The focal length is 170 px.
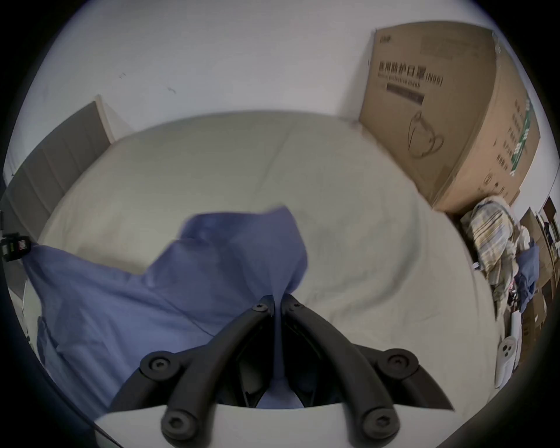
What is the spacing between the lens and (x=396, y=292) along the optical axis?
16.5 centimetres

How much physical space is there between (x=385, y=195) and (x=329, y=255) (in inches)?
7.57

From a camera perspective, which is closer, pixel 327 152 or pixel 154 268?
pixel 154 268

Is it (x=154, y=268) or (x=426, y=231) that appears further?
(x=426, y=231)

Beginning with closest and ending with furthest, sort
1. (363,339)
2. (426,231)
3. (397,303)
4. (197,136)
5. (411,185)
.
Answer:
(363,339) → (397,303) → (426,231) → (411,185) → (197,136)

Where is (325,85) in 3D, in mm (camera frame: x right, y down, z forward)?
(203, -614, 547)

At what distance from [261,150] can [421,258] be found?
38.4 cm

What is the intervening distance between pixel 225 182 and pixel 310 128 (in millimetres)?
367

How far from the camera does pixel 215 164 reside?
1.037ft

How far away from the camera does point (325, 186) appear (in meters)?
0.281

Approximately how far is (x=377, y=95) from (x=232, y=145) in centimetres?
59.6

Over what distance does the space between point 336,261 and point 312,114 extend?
69.2cm

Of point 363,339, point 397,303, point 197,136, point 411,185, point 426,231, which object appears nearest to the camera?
point 363,339

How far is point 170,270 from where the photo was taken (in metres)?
0.160

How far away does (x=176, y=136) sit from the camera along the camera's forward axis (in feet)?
1.475

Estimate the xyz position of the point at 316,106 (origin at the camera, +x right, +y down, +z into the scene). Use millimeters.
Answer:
(169, -545, 632)

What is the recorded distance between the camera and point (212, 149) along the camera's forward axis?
36.6 cm

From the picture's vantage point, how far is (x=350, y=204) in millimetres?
256

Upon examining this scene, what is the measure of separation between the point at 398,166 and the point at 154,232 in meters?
0.591

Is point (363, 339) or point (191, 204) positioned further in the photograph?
point (191, 204)

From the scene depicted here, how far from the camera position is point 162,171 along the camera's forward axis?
0.309 metres

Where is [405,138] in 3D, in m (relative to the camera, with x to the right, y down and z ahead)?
(0.370, -0.252, 0.354)

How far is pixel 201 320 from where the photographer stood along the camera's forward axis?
0.139 m
